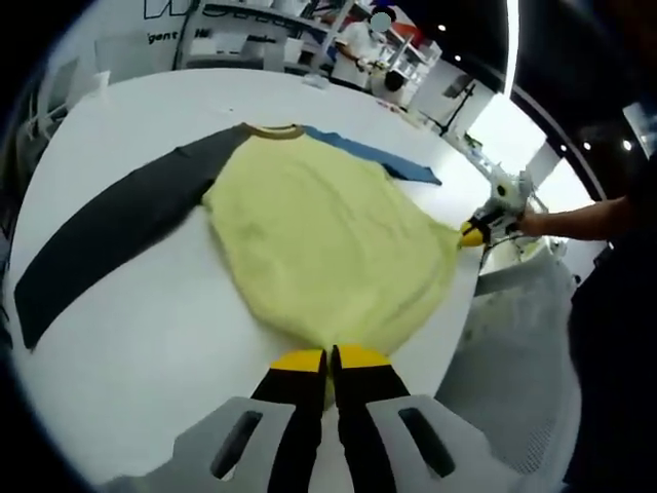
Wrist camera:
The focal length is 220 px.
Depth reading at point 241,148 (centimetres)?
28.3
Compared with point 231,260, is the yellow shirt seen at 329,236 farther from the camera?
Yes.
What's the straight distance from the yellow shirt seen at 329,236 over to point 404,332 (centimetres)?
13.3
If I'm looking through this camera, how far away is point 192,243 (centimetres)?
17.2
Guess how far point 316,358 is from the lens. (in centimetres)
9.4
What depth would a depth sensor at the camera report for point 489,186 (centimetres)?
127.0
